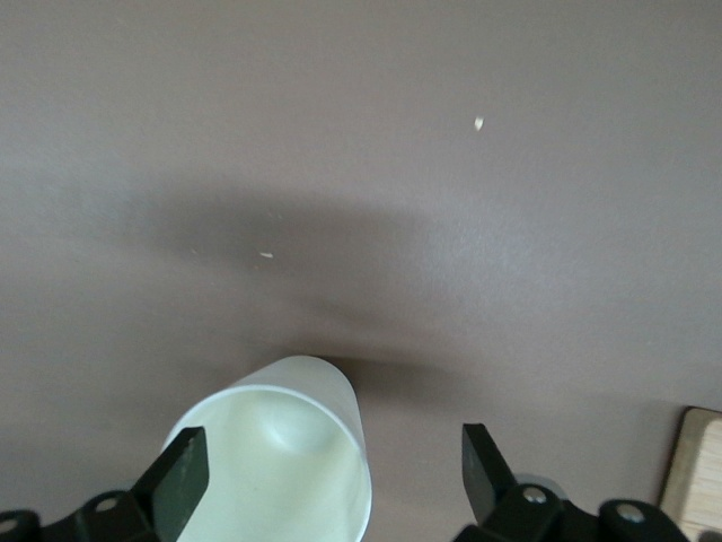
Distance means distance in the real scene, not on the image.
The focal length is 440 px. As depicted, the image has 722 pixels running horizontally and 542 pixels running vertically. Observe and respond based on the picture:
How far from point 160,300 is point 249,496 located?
0.112 m

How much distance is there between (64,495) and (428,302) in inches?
9.03

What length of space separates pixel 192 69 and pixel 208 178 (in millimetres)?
58

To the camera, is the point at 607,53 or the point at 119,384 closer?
the point at 607,53

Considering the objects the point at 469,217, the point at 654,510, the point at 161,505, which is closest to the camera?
the point at 654,510

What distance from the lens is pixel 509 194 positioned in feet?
0.731

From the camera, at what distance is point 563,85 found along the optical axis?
0.717ft

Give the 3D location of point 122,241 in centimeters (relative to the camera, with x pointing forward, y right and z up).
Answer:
(23.3, -13.0, 1.7)

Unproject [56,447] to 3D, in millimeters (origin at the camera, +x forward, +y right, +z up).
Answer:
(241, -171, -98)

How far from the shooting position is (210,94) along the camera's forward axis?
227 millimetres

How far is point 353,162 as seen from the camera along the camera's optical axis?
226mm

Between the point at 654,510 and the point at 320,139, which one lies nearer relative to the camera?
the point at 654,510

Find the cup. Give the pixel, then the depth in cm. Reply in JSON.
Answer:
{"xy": [276, 463], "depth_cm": 21.7}

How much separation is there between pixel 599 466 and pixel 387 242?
0.534ft

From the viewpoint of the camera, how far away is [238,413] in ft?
0.694

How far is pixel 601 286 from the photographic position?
0.223 metres

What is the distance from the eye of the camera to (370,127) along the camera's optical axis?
22.4cm

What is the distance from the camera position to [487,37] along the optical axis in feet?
0.719
